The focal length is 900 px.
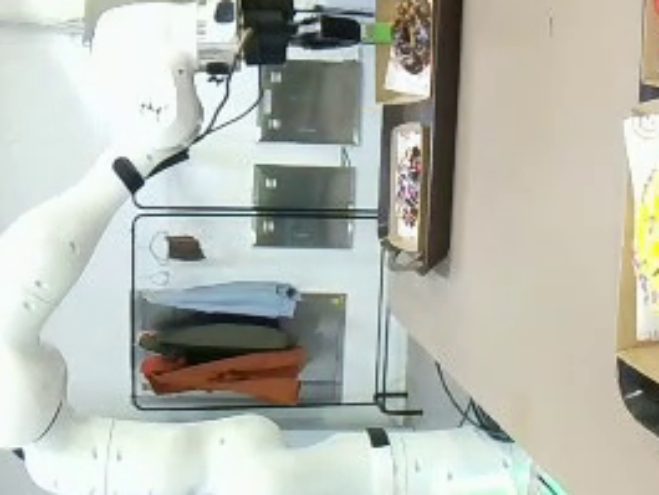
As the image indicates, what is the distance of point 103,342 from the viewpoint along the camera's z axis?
4375 millimetres

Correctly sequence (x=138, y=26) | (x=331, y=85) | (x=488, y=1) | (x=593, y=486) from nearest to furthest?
(x=593, y=486), (x=488, y=1), (x=138, y=26), (x=331, y=85)

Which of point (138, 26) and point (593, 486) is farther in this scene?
point (138, 26)

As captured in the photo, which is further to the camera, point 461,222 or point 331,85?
point 331,85

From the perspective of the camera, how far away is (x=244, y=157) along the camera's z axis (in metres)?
4.424

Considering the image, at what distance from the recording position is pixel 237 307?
14.621 feet

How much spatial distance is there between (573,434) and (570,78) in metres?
0.270

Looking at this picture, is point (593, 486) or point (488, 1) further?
point (488, 1)

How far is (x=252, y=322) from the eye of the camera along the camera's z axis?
174.90 inches

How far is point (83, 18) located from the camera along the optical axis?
421.3 cm

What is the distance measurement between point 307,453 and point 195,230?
3361 mm

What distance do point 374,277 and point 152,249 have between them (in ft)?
3.670

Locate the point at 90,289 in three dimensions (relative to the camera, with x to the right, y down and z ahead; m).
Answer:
(-1.176, 0.196, 4.340)

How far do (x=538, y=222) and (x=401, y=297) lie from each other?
0.499 m

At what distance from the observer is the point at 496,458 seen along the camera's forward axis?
1.134 m

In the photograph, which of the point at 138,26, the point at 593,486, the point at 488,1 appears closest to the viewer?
the point at 593,486

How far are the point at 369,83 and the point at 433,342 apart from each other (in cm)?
355.7

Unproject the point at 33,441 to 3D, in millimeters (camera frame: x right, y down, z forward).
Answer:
(-357, 227, 1026)

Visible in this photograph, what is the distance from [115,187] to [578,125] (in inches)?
23.62

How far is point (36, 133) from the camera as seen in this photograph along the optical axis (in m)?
4.228

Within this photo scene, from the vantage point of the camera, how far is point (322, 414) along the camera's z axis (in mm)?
4572

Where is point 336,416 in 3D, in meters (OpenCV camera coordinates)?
(0.035, 0.868, 4.589)

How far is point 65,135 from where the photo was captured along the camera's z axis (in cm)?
425.6
